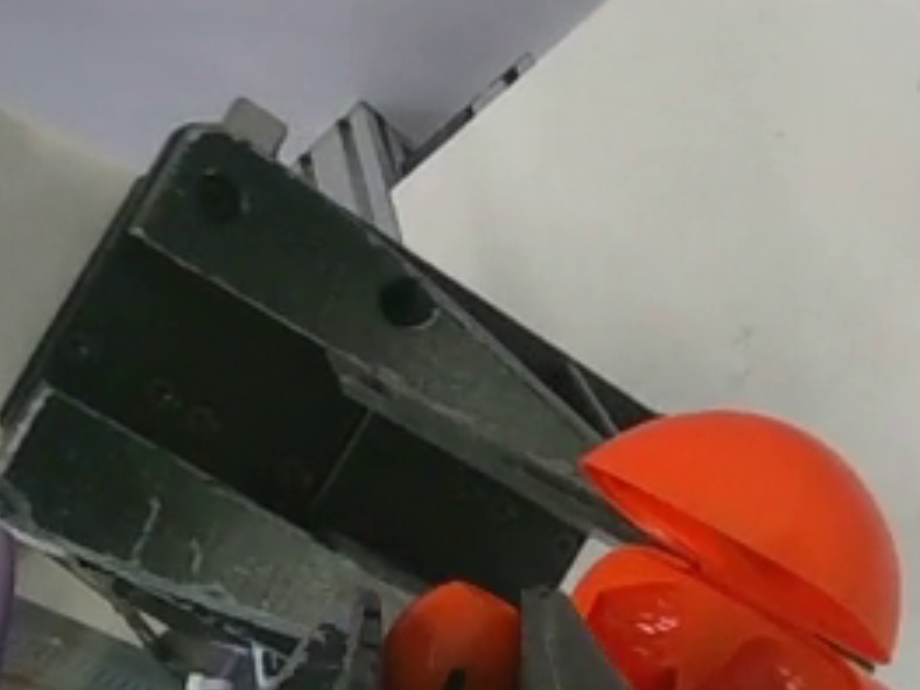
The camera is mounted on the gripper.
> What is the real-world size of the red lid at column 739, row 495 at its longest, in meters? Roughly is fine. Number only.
0.04
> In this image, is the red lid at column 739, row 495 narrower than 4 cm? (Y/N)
Y.
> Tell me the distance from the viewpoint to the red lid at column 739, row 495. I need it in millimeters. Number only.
150
